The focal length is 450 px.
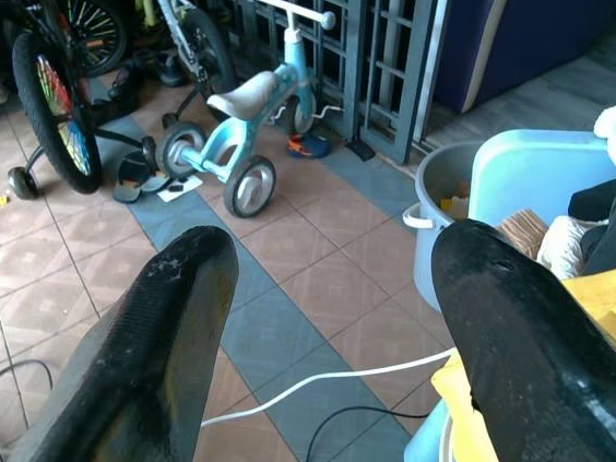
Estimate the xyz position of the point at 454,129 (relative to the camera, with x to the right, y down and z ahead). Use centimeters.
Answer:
(42.4, -29.3, 125.1)

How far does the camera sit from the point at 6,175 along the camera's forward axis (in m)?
1.19

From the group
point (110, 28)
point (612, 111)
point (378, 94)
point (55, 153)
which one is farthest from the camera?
point (110, 28)

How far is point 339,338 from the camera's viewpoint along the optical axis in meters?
0.87

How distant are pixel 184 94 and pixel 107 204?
0.51m

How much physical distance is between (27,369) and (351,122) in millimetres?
933

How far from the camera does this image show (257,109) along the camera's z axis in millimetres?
1051

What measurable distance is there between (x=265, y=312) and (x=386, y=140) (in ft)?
1.86

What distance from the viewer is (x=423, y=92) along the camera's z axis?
1120 millimetres

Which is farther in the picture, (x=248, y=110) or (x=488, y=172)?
(x=248, y=110)

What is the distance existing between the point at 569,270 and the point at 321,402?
2.086 ft

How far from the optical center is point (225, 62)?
1133 mm

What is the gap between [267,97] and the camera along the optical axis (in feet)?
3.51

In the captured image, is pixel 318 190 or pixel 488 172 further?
pixel 318 190

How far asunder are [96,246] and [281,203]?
0.45 metres

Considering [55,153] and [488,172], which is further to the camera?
[55,153]

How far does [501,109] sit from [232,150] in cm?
82.1

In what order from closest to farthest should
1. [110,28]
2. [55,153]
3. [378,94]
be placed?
1. [55,153]
2. [378,94]
3. [110,28]

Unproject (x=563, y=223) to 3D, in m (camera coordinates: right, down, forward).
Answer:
(0.149, -0.005, 0.253)

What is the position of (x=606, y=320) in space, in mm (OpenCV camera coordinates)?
(115, 34, 168)

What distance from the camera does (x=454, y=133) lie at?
1236 mm

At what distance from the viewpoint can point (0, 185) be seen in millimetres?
1169

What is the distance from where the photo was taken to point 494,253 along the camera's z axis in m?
0.08
